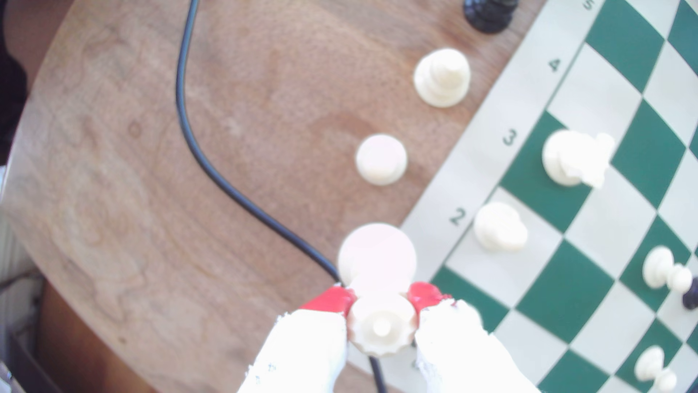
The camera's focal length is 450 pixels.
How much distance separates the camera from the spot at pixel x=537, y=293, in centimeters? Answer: Its depth is about 17.3 centimeters.
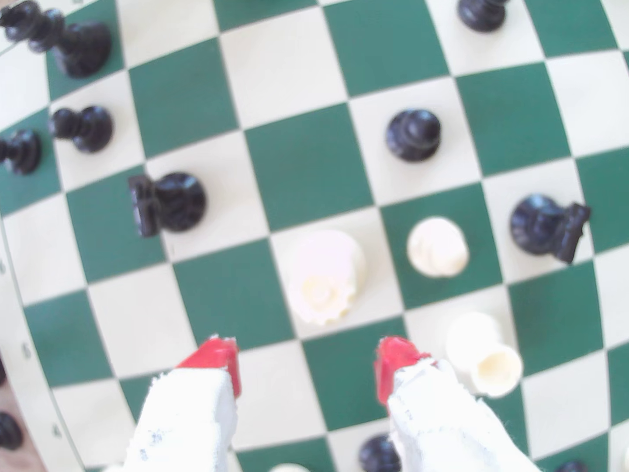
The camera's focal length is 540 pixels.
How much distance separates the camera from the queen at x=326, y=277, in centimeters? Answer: Its depth is about 13.5 centimeters.
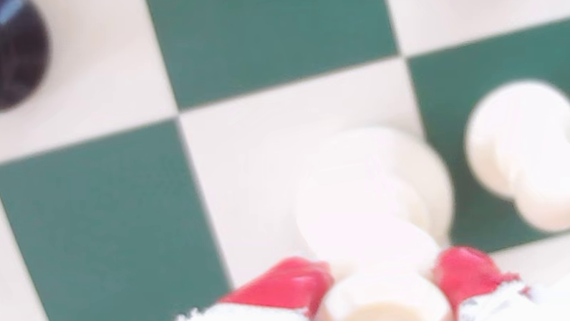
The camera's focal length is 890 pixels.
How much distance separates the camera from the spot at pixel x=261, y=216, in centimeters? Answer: Its depth is about 14.9 centimeters.
